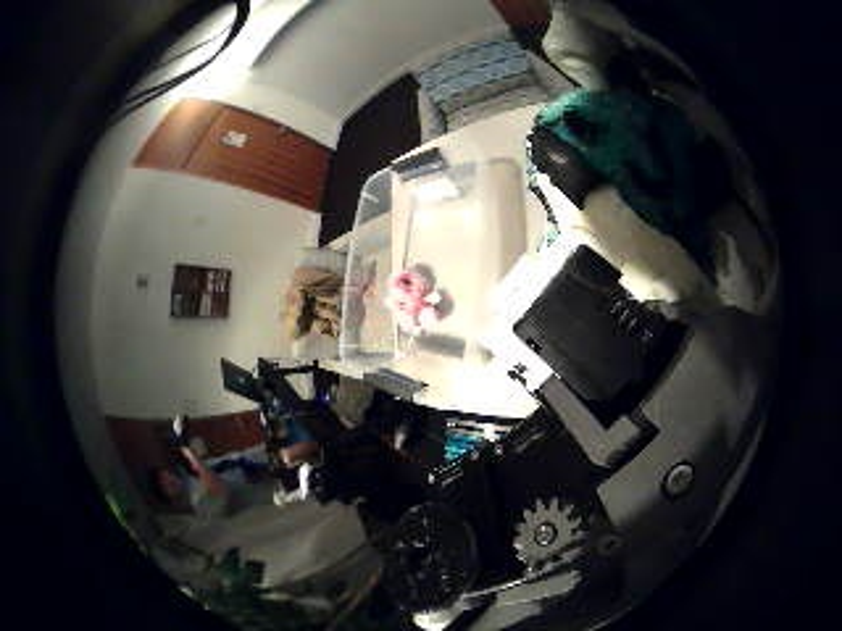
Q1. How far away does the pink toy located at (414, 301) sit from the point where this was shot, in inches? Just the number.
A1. 17.7

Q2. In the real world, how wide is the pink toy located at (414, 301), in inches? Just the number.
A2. 4.2

